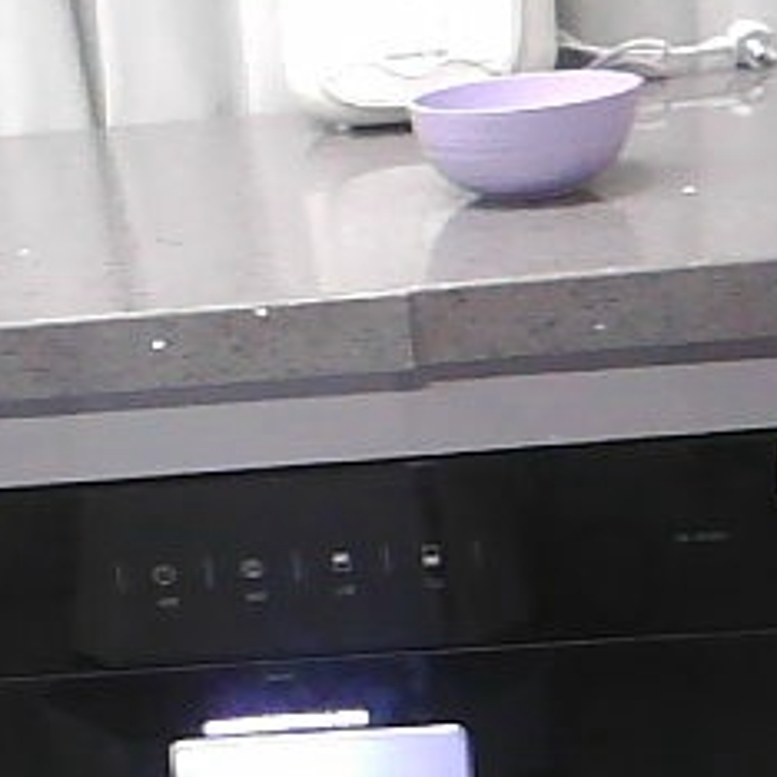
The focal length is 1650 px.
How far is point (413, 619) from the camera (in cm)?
87.5
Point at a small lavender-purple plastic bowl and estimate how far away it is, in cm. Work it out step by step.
Location: (516, 137)
Edge pixels: (416, 134), (625, 134)
Apparent size = 625 − 416 = 209 px
Actual size ≈ 11.7 cm
Depth = focal length × actual size / apparent size = 1650 × 11.7 / 209 = 92.4 cm
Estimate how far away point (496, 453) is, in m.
0.836
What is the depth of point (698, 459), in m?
0.829
